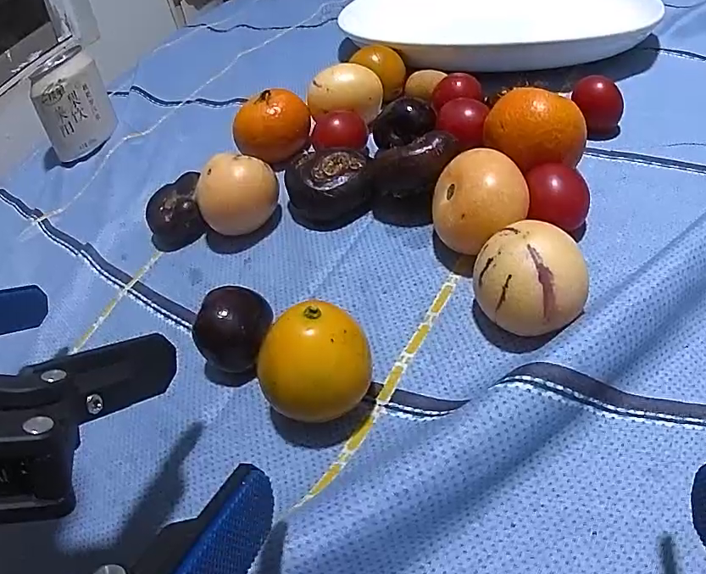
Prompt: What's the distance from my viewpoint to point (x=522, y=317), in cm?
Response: Approximately 16.1 cm

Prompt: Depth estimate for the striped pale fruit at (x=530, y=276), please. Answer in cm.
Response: Approximately 15.7 cm

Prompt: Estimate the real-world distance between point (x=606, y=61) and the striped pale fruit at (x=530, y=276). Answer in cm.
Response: Approximately 25.4 cm

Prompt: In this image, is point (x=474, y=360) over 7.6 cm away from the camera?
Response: Yes

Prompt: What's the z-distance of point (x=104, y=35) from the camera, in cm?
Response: Approximately 126.6 cm

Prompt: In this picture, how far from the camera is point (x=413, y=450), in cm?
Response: Approximately 13.5 cm

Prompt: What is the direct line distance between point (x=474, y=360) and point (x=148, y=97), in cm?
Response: Approximately 42.7 cm

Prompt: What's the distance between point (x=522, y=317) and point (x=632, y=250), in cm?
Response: Approximately 6.9 cm

